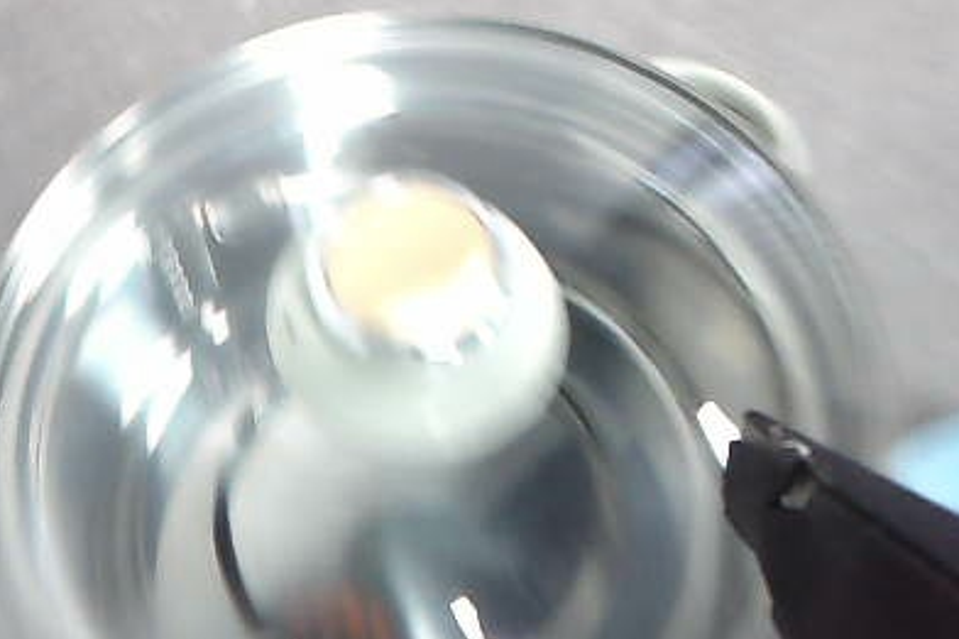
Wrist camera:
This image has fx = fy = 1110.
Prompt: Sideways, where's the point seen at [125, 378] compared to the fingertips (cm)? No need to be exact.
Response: 7 left

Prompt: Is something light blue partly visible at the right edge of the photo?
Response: Yes, part of something light blue shows at the right edge.

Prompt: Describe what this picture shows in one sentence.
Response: A blurry close-up shows a shiny, round, silvery object with a pale rounded piece near its middle that has a yellowish top, and a dark gripper jaw reaches in from the lower right.

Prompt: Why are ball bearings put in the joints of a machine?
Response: They reduce friction so the parts can turn smoothly.

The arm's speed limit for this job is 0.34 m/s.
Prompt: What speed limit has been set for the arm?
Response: The arm's speed limit is 0.34 m/s.

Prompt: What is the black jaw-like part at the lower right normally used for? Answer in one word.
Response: Grasping

